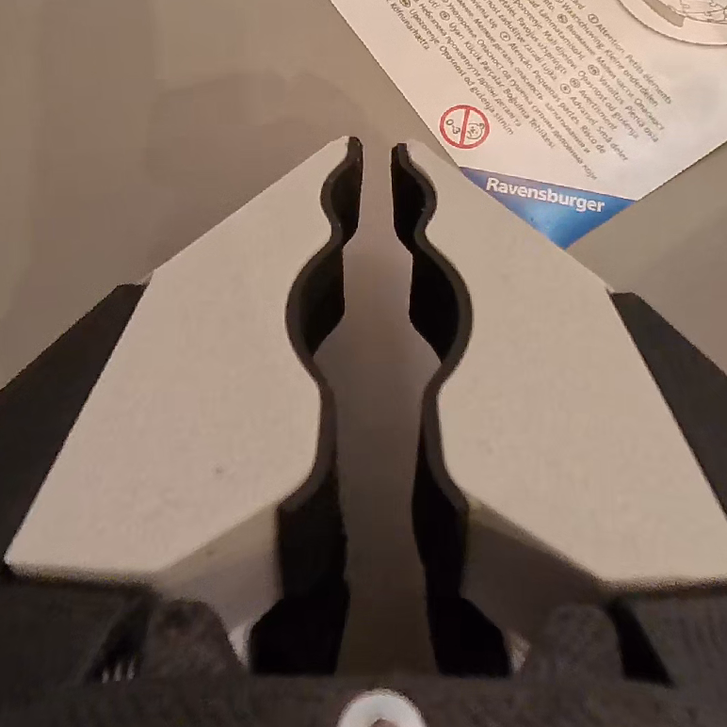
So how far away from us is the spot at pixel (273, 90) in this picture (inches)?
6.9 in
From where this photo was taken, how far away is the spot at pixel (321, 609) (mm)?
154 mm
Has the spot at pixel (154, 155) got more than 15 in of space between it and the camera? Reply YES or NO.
NO
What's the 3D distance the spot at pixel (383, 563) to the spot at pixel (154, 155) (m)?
0.102 m
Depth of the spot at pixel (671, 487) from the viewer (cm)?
7.4 cm
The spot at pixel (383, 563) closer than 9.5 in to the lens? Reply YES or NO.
YES
